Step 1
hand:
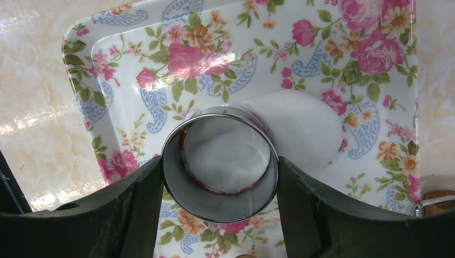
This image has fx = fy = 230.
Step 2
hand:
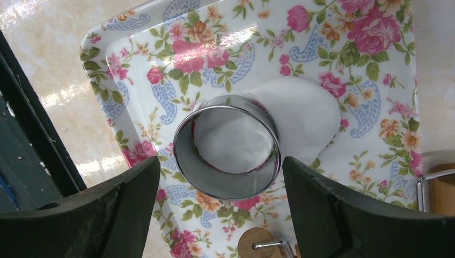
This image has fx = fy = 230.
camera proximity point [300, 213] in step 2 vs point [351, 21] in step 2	Point [300, 213] in step 2.
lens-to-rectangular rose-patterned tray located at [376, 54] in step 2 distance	15 cm.
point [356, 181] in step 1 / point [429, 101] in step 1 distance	7 cm.
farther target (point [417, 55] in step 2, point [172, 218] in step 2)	Point [172, 218] in step 2.
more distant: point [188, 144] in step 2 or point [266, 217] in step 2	Point [266, 217] in step 2.
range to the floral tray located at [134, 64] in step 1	16 cm.
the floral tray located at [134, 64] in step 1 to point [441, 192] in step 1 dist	23 cm.
